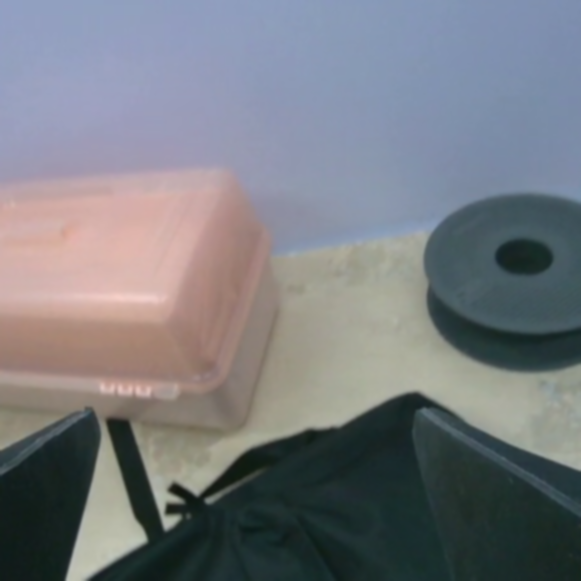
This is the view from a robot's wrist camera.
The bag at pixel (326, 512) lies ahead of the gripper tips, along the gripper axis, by 0.108 meters.
